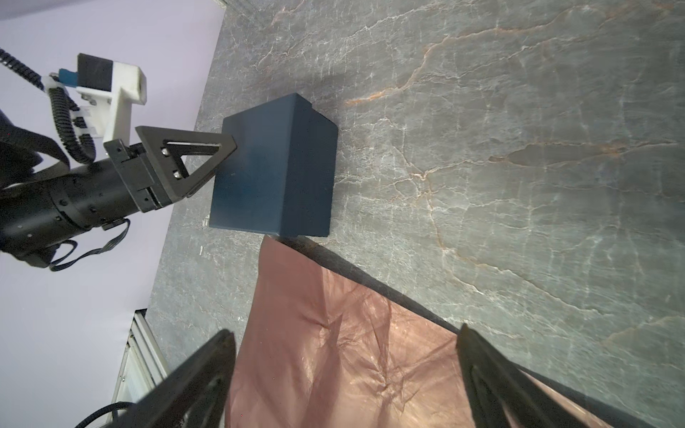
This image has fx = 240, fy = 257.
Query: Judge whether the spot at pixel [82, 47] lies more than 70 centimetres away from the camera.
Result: no
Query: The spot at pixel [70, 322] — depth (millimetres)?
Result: approx. 500 millimetres
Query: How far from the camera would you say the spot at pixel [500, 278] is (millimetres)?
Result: approx. 185 millimetres
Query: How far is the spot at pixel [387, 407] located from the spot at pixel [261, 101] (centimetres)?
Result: approx. 41.6 centimetres
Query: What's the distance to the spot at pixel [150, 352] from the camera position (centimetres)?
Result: approx. 51.3 centimetres
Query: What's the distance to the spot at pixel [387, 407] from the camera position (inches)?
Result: approx. 8.7 inches
